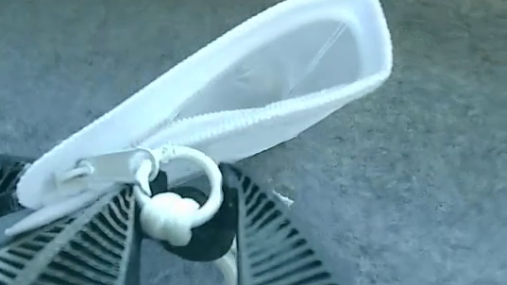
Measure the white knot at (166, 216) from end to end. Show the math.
True size: about 1.3 cm
Edge pixels: (141, 208), (191, 225)
Size in pixels = sqrt((191 - 141)^2 + (225 - 208)^2) = 53 px
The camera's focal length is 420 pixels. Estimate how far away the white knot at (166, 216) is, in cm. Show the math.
Distance from the camera = focal length * true size / size in pixels = 420 * 1.3 / 53 = 10.3 cm
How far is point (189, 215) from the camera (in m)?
0.103
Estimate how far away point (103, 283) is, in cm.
8.2
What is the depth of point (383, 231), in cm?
26.9
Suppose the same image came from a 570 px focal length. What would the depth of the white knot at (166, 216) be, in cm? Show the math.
Distance from the camera = focal length * true size / size in pixels = 570 * 1.3 / 53 = 14.0 cm
